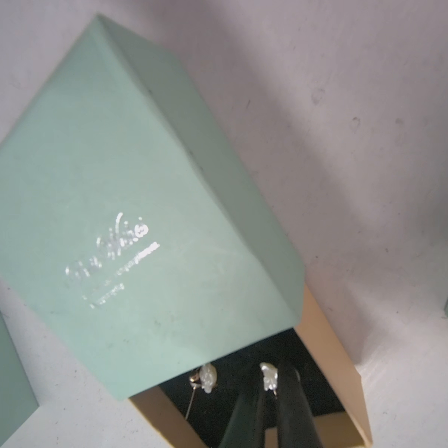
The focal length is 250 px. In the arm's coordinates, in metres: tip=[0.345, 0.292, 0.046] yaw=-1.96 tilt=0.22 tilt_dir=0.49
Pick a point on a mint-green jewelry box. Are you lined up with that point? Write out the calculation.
Mint-green jewelry box: pixel (118, 217)
Where the gripper would land: (265, 320)
Error right in the picture ~ -0.040 m
Error up in the picture ~ 0.059 m
Picture right, in the arm's axes = (cos(yaw), sin(yaw)) = (cos(-1.96), sin(-1.96)) = (-0.379, -0.925)
Picture up, in the arm's axes = (-sin(yaw), cos(yaw)) = (0.925, -0.379)
Move = error right * picture right + error up * picture up = -0.040 * (-0.379, -0.925) + 0.059 * (0.925, -0.379) = (0.070, 0.015) m
Goal = tip + move = (0.345, 0.292) + (0.070, 0.015) = (0.415, 0.307) m
Distance to move = sqrt(0.070**2 + 0.015**2) = 0.072 m
Lined up (within 0.02 m)? 0.072 >= 0.02, so no
